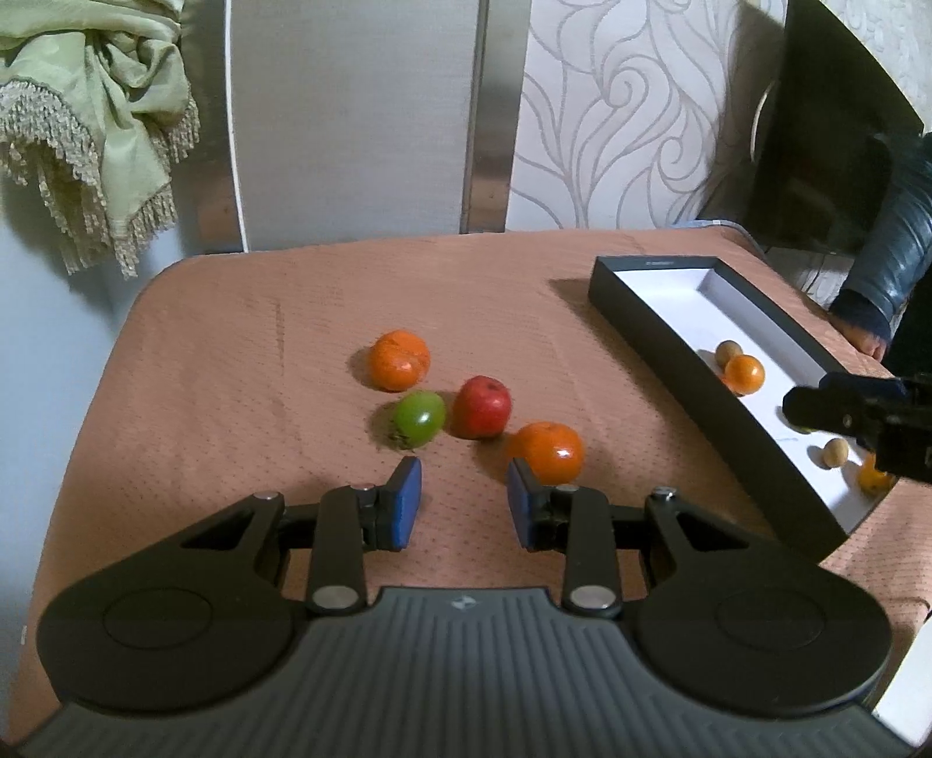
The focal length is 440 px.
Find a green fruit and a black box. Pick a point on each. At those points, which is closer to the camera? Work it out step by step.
Green fruit: pixel (419, 417), depth ≈ 23.1 cm
Black box: pixel (670, 344), depth ≈ 28.9 cm
Compare the depths: 23.1 < 28.9
Closer: green fruit
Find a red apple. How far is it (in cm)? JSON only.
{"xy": [483, 407], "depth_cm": 23.8}
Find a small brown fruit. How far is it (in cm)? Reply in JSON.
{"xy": [835, 452], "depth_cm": 23.6}
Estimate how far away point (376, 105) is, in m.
0.419
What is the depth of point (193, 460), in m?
0.214
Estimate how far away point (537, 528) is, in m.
0.107
